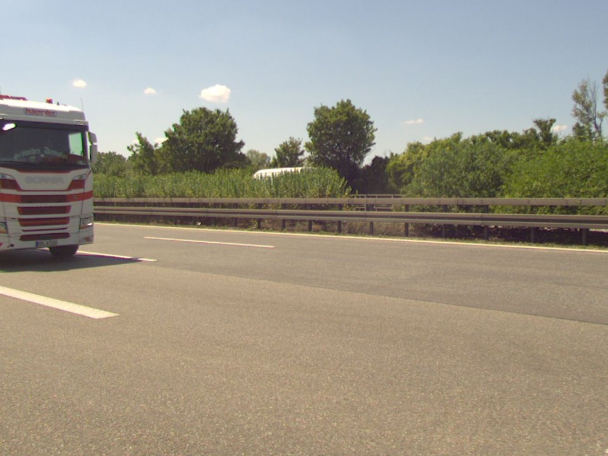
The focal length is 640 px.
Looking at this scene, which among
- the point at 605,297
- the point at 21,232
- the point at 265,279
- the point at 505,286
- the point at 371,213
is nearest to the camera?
the point at 605,297

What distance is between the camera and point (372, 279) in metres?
10.7

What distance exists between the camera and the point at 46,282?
11.2 metres

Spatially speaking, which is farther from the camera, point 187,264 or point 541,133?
point 541,133

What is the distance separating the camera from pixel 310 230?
22.2m

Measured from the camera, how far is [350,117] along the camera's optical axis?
48311 millimetres

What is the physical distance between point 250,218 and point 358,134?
86.2ft

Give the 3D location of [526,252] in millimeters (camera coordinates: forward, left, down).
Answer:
(14621, -5075, 529)

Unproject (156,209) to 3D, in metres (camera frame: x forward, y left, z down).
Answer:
(29.53, 6.74, -0.85)

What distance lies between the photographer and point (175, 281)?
11061 mm

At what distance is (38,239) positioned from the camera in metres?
15.7

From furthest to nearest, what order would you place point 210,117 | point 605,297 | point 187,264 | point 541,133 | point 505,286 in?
point 210,117 → point 541,133 → point 187,264 → point 505,286 → point 605,297

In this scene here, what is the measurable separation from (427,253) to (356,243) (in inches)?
126

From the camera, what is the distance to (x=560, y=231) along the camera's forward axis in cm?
1901

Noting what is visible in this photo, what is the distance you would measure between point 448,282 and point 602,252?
5.97 metres

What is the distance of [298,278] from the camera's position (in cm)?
1111

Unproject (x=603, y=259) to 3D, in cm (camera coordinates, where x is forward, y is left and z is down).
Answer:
(1291, -604, 62)

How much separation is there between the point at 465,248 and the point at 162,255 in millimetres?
7397

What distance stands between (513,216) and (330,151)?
121ft

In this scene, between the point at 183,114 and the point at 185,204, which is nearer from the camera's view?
the point at 185,204

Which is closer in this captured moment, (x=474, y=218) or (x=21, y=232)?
(x=21, y=232)

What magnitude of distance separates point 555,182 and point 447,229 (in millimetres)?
3294

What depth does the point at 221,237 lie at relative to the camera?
21015mm
